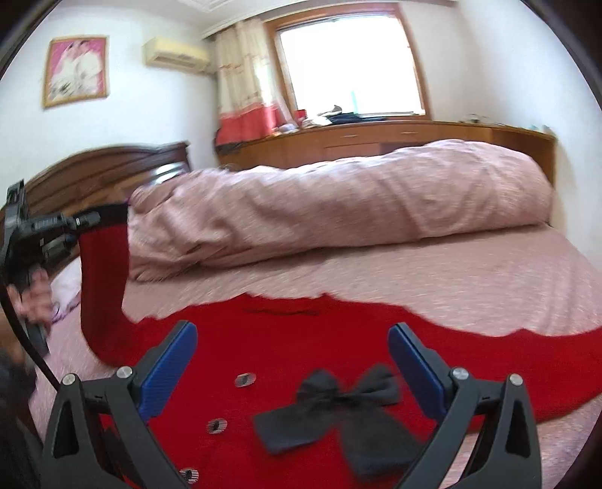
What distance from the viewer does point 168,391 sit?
0.073 metres

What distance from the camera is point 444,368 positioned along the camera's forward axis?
0.214 ft

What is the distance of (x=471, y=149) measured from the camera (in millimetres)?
463

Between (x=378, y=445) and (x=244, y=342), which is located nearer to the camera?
(x=378, y=445)

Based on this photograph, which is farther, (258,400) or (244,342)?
(244,342)

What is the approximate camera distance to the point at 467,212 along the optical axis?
0.383 meters

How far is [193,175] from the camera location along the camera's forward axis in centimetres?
78.5

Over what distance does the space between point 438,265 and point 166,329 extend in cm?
51.5

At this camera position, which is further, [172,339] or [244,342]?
[244,342]

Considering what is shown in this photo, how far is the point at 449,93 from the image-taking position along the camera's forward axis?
1.498 m

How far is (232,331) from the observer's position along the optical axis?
0.339 meters

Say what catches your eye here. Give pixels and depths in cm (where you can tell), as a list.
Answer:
- small red knitted garment (286, 339): 30.8 cm
- rolled pink duvet (339, 203): 42.6 cm
- dark wooden headboard (94, 173)
- sleeve (104, 286)
- wooden cabinet (376, 143): 177.3 cm
- pink bed sheet (452, 275): 33.0 cm

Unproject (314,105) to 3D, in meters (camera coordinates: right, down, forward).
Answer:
(0.265, -1.724, 2.197)

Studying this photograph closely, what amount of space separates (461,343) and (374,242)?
0.281 meters

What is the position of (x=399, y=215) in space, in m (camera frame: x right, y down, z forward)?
(0.213, -0.083, 0.412)

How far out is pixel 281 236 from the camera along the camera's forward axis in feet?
1.506

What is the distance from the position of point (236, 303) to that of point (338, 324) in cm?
18.5

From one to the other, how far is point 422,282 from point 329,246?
203 millimetres
